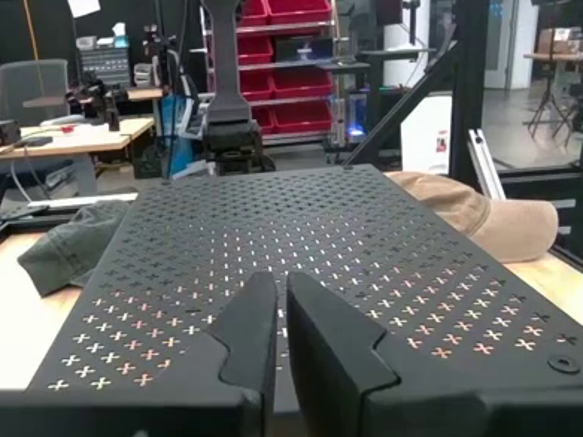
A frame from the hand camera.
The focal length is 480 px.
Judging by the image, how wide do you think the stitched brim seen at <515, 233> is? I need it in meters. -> 0.095 m.
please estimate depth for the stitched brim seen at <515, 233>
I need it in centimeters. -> 55.2 cm.
